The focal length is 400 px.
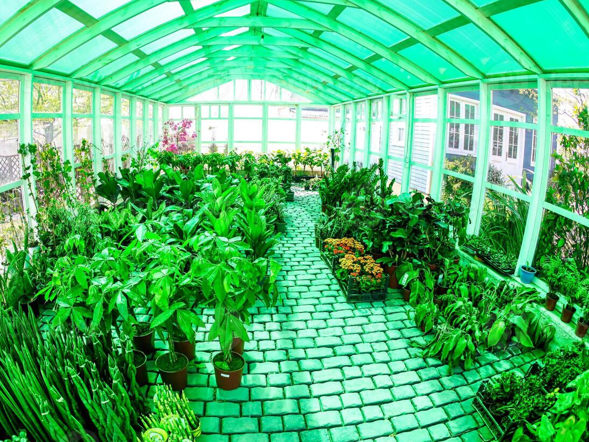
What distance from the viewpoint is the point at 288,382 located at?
358cm

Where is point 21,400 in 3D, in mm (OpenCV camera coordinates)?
(-1627, 1069, 2206)

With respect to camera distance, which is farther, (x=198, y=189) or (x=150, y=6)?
(x=198, y=189)

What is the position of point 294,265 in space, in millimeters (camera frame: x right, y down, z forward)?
(-15, 704, 6336)

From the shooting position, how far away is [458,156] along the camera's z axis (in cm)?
734

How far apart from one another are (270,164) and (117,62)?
5.47 m

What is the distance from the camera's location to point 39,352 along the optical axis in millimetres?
2473

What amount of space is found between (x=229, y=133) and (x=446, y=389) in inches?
536

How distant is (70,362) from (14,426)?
0.51 metres

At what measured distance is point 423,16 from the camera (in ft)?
15.9

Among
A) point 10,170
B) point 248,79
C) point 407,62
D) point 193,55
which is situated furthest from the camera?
point 248,79

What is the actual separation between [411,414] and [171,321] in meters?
2.09

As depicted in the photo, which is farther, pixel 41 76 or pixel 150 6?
pixel 41 76

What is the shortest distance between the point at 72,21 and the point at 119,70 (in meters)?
3.39

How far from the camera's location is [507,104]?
20.0 feet

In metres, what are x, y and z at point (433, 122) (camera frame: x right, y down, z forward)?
(2.75, -1.97, 8.24)

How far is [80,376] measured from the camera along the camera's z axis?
8.65 ft

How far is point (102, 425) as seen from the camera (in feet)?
7.86

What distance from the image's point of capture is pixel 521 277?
5.59m

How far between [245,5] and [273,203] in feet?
11.0

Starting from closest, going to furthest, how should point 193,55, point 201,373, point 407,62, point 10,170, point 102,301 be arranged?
point 102,301 < point 201,373 < point 10,170 < point 407,62 < point 193,55

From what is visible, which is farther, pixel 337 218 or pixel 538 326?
pixel 337 218

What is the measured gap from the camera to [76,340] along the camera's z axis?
273 centimetres
